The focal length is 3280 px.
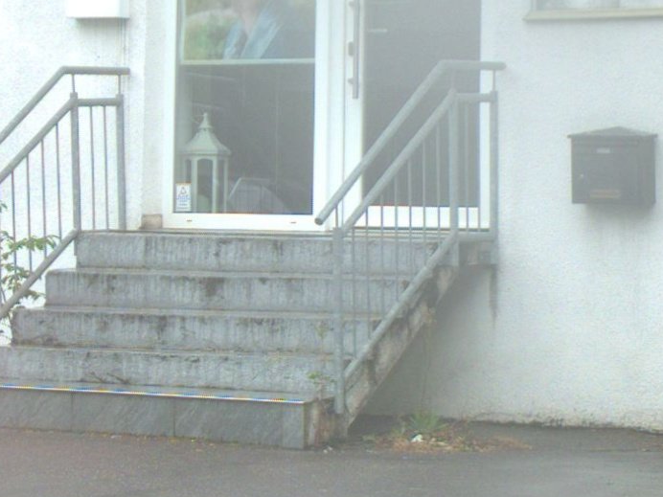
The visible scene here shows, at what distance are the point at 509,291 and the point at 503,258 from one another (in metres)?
0.21

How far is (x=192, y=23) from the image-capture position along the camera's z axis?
17727mm

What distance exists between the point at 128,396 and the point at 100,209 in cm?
237

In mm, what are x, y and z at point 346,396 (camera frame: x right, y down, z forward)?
(69, 679, 15164)

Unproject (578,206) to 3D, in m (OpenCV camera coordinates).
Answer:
(1.22, -0.21, 16.32)

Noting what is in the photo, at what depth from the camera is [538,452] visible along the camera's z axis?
15.3 metres

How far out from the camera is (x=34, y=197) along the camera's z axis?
18.1m

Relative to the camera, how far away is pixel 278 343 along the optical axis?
52.1 feet

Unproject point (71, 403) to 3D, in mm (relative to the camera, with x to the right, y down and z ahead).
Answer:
(-1257, 747, 15852)

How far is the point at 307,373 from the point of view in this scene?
1550cm

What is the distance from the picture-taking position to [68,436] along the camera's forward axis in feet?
51.7

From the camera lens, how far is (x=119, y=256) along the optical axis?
17106 mm

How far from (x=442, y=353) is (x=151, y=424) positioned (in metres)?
1.83

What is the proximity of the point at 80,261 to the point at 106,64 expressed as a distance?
1121mm

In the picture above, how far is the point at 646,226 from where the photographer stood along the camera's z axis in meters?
16.2

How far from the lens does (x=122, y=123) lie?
17756mm

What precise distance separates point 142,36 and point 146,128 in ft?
1.67
